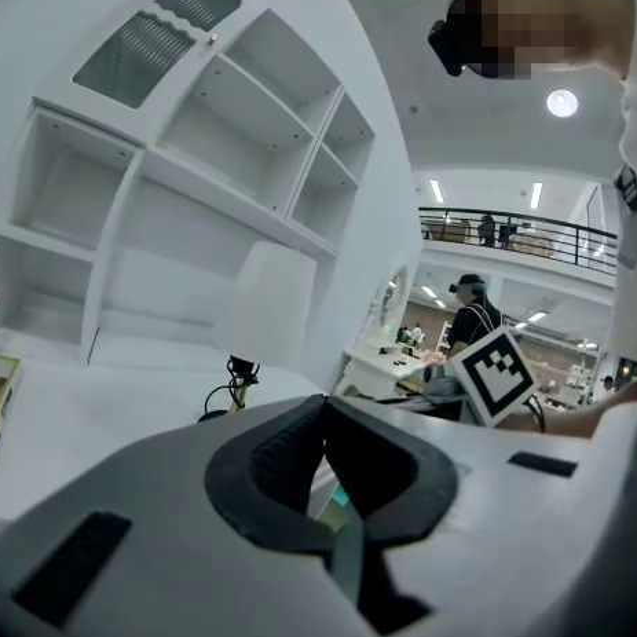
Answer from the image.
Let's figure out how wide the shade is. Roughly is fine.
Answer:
12 cm
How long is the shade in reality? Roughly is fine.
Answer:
17 cm
